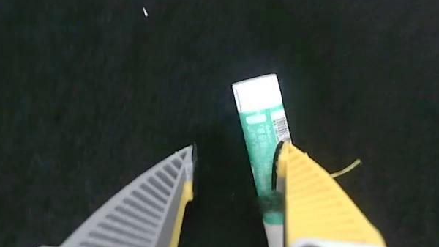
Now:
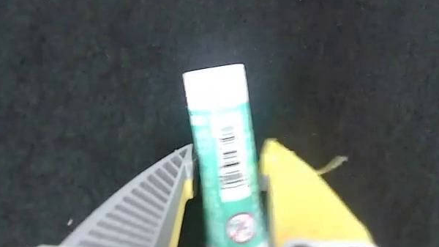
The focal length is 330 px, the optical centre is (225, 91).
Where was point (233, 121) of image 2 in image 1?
[277, 120]
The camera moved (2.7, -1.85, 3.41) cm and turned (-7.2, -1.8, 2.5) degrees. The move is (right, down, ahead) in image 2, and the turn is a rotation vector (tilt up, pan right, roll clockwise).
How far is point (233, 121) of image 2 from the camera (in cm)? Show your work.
In image 1: (277, 120)
Lens distortion: small
With the camera's turn undone = (277, 120) rotated by (7.2, 1.8, -2.5) degrees = (288, 76)
Shift in x = 288 - 233 = 55 px
Pixels from centre = 288 - 225 = 63 px
Depth = (focal length * move right - pixels from centre * move ahead) / shift = (330 * 2.7 - 63 * 3.41) / 55 = (891 - 214.83) / 55 = 676.17 / 55 = 12.3 cm
